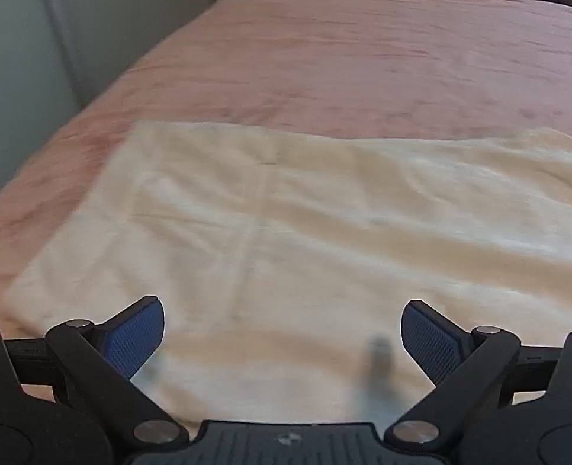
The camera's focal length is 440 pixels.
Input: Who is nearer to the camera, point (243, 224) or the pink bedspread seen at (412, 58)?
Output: Point (243, 224), it seems.
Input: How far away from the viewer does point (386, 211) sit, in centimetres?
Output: About 26.3 cm.
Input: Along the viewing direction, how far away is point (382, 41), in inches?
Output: I'd estimate 18.2 in.
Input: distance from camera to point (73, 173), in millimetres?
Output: Depth: 315 mm.
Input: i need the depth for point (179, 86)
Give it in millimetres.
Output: Maybe 411 mm.
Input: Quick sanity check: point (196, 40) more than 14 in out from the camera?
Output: yes
